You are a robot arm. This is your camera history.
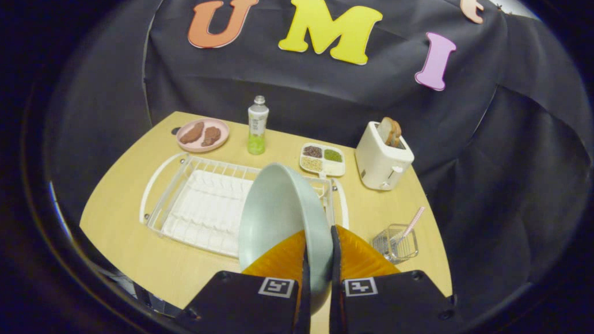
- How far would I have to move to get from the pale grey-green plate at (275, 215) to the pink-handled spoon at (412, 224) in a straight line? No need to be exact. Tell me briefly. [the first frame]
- roughly 29 centimeters
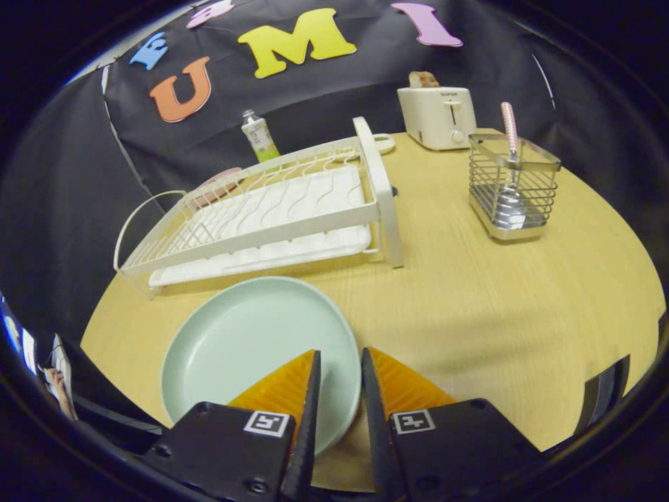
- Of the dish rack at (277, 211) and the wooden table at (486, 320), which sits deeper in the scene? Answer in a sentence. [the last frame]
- The dish rack is further away.
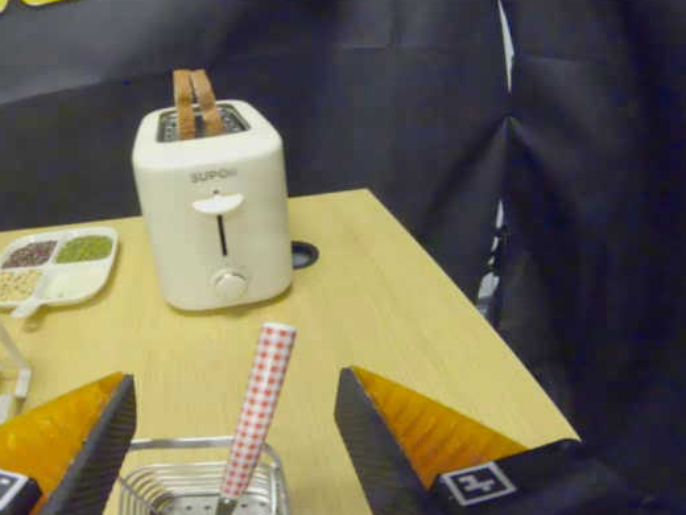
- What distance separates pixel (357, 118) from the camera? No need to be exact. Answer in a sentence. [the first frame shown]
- It's 73 centimeters away.
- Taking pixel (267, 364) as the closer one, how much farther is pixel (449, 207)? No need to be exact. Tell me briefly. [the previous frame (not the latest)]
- 11 centimeters, approximately.
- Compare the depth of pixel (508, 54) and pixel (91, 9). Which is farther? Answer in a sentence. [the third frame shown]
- Pixel (508, 54) is deeper.
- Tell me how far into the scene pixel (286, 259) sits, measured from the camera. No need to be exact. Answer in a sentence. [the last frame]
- It's roughly 36 centimeters from the lens.
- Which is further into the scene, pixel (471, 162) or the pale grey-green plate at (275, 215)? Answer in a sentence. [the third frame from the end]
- My answer is pixel (471, 162).
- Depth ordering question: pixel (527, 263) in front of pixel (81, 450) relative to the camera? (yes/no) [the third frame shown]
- no
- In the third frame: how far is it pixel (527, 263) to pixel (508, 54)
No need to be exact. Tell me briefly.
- About 44 centimeters.
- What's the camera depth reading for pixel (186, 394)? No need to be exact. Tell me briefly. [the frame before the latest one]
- About 15 centimeters.
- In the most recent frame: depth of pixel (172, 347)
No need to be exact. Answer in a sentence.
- Pixel (172, 347) sits about 32 centimeters away.
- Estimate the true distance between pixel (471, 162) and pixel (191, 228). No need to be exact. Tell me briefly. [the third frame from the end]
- Around 116 centimeters, point to point.
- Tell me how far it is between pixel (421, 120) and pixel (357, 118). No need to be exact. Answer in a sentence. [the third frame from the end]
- It comes to 31 centimeters.
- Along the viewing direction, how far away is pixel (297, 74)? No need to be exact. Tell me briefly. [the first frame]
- Roughly 64 centimeters from the viewpoint.
